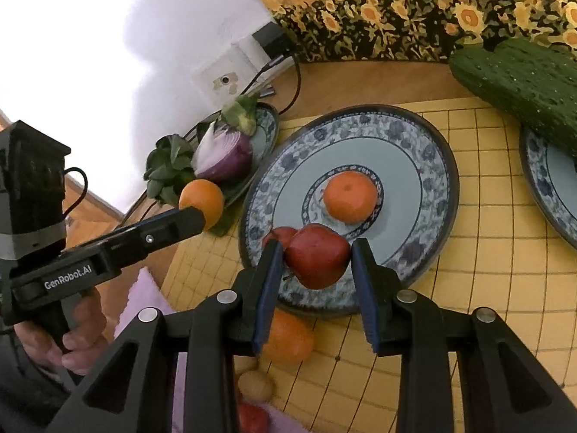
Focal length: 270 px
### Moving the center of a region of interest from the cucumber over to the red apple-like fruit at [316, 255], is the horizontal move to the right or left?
left

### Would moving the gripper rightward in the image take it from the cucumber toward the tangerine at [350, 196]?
no

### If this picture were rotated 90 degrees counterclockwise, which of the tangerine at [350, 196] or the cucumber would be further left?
the cucumber

